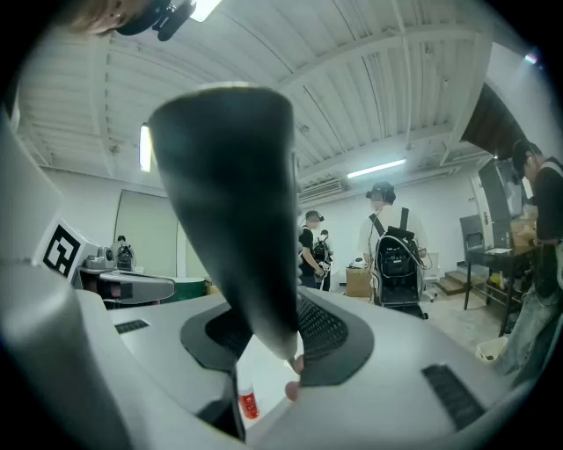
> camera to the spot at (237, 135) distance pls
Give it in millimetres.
38
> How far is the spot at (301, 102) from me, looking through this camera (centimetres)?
141.1
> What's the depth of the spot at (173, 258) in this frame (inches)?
119.2
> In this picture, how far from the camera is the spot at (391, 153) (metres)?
2.227
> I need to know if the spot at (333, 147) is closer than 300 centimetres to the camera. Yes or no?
yes
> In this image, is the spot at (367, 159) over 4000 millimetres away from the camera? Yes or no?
no
